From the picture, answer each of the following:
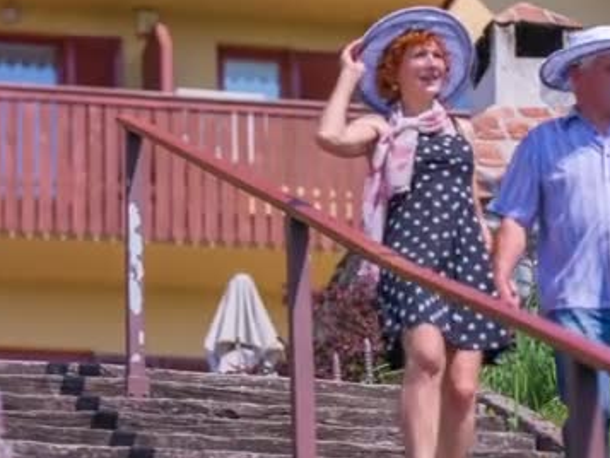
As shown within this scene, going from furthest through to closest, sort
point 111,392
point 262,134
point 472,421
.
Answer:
point 262,134 → point 111,392 → point 472,421

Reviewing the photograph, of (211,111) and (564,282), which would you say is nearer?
(564,282)

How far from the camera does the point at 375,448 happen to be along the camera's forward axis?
10234 millimetres

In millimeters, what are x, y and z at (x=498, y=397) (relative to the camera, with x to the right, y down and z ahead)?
(893, 779, 12346)

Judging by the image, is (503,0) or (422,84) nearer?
(422,84)

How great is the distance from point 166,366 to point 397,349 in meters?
12.8

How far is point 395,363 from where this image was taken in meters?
8.56

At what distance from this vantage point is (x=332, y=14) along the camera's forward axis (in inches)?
913

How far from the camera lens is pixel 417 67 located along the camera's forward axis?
8.56 meters

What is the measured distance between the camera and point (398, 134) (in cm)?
853

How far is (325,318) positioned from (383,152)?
7.69 metres

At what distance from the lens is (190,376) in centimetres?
1146

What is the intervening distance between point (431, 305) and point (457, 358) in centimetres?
18

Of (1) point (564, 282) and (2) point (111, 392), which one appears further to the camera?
(2) point (111, 392)

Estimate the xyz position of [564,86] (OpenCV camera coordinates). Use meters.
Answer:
(0.85, -0.47, 8.76)

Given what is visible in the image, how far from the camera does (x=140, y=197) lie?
11.3m

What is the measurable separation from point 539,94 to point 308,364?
11673 millimetres

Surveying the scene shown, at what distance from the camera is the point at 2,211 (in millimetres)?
20446

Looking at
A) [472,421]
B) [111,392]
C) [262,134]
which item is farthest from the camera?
[262,134]

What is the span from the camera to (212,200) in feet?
68.5

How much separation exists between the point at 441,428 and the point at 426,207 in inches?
30.0

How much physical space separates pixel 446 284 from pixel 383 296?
3.51ft

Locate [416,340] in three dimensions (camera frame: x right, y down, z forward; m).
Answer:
(0.34, 0.34, 8.12)
